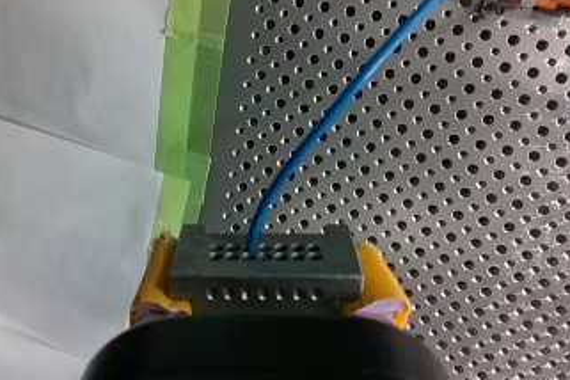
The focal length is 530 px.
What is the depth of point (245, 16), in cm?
42.8
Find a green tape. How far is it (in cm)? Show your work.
Position in the image: (196, 116)
Endpoints: (162, 88), (216, 95)
Size in pixels = sqrt((216 - 162)^2 + (95 - 88)^2) = 54 px
Real size: about 4.8 cm
Depth = focal length * real size / size in pixels = 530 * 4.8 / 54 = 47.1 cm
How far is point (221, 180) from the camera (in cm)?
47.4
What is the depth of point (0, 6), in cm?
47.8
